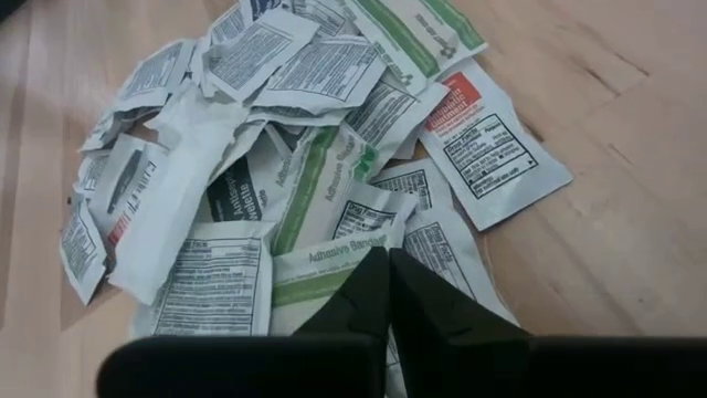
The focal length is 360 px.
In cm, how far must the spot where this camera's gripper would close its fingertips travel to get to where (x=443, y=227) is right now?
2.1

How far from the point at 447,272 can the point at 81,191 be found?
0.211 meters

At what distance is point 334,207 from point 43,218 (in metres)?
0.206

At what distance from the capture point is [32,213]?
0.224 metres

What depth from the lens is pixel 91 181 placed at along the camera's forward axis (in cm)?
20.6

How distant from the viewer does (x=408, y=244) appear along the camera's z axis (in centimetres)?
11.7

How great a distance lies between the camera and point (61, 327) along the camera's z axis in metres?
0.175

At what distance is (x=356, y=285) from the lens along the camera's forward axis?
78mm

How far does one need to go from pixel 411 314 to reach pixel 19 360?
213 millimetres

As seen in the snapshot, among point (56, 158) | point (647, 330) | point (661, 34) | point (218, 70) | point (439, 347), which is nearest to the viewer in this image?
point (439, 347)

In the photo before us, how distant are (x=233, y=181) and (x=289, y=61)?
5.8 centimetres

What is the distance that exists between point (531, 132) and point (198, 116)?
14.3 centimetres

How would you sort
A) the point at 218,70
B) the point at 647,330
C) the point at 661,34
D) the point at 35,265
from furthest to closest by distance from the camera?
1. the point at 35,265
2. the point at 218,70
3. the point at 661,34
4. the point at 647,330

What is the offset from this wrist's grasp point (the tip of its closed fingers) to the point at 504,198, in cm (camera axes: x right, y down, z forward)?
(3.6, -1.9, 0.2)

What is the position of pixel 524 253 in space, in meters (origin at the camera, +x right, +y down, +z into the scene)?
(0.050, 0.016, 0.106)

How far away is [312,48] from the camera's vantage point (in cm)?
15.6

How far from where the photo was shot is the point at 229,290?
12.5 centimetres

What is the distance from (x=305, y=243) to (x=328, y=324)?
0.062 m

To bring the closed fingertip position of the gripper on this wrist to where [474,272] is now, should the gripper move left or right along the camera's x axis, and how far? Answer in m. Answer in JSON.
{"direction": "right", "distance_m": 0.026}

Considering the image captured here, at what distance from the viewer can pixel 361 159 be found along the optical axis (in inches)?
4.99

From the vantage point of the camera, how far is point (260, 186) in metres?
0.136

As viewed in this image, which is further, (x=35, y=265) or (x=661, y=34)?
(x=35, y=265)

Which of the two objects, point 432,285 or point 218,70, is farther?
point 218,70

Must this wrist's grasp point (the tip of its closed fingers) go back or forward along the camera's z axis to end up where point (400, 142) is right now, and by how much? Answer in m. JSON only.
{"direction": "forward", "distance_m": 0.021}

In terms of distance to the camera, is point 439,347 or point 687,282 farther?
point 687,282

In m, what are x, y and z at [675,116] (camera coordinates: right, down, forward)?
(0.093, -0.024, 0.103)

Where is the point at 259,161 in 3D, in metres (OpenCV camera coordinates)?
(-0.037, -0.015, 0.139)
